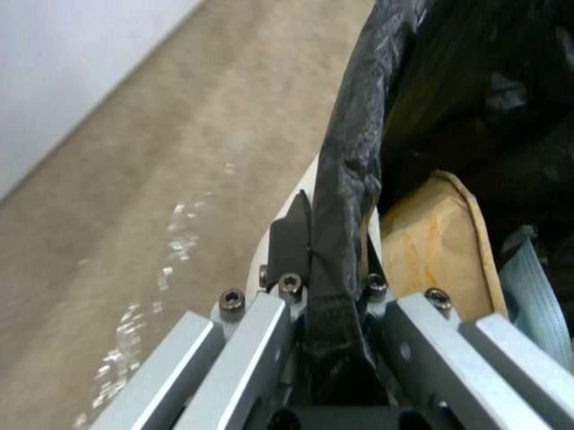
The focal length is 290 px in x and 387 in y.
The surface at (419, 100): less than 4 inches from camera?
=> Nope
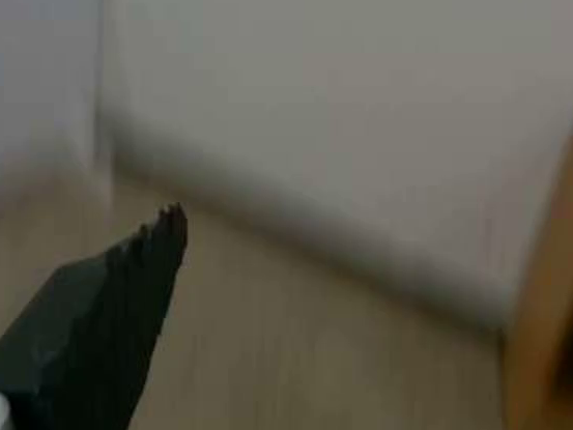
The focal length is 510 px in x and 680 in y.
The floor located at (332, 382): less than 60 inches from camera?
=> Yep
